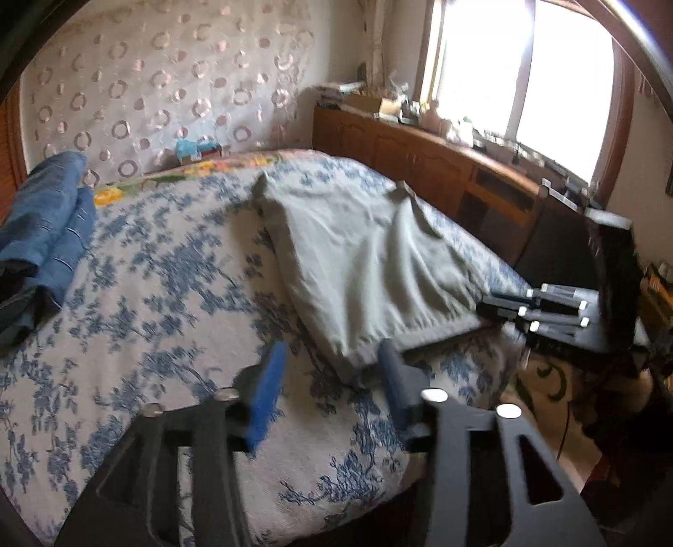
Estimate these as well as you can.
Point to the blue-flowered bed cover.
=> [147, 316]
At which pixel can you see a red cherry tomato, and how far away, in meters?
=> Red cherry tomato not found.
Tell me the distance from the viewpoint to the spot at pixel [162, 152].
=> 1.47m.
Camera distance of the spot at pixel [147, 214]?
=> 0.30m.
